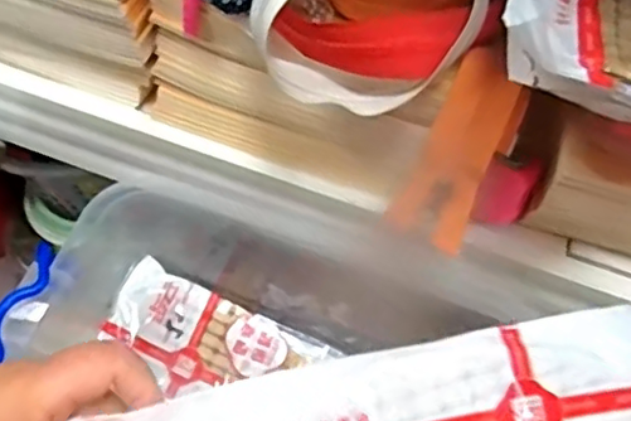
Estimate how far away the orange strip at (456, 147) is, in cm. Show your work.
Edge pixels: (501, 43), (407, 231)
Real size ≈ 10.6 cm
Apparent size = √((501 − 407)² + (231 − 43)²) = 210 px
Focal length ≈ 750 px
Depth = focal length × real size / apparent size = 750 × 10.6 / 210 = 37.9 cm
